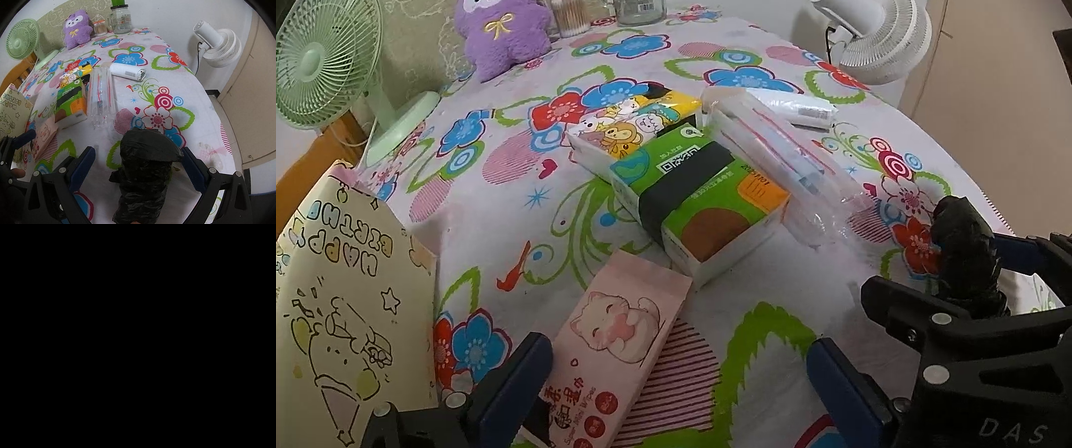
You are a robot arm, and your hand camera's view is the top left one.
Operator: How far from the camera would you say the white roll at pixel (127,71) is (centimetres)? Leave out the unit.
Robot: 16.0
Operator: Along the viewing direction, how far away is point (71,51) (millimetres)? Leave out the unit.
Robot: 315
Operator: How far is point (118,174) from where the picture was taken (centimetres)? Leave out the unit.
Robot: 9.3
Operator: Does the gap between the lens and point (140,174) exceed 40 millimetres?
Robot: yes
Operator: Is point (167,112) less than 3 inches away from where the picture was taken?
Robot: no
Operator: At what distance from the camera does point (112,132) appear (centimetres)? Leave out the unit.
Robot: 13.0
